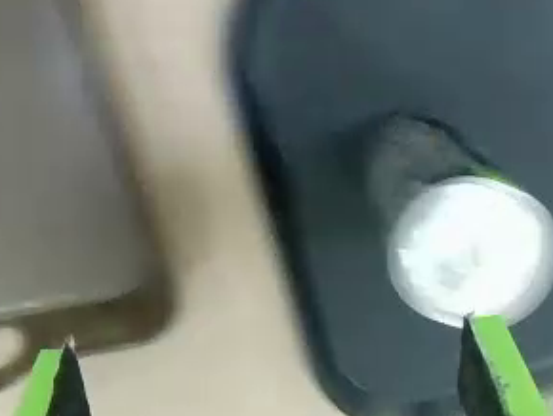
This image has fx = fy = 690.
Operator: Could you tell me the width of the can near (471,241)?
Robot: approximately 5.3 cm
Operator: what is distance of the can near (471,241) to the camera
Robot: approximately 22.0 cm
